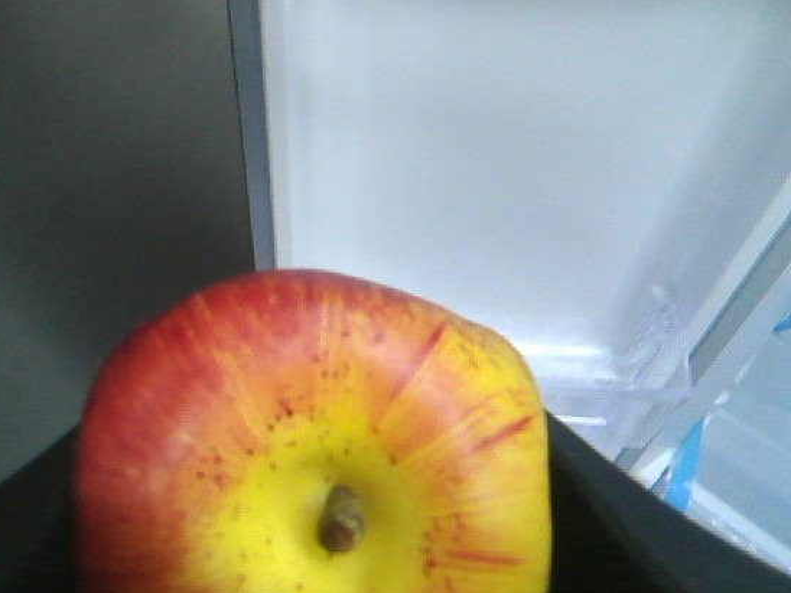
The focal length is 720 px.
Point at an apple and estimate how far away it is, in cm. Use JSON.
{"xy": [315, 456], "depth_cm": 8.4}
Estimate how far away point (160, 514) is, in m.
0.079
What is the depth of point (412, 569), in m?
0.080
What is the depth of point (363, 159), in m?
0.456
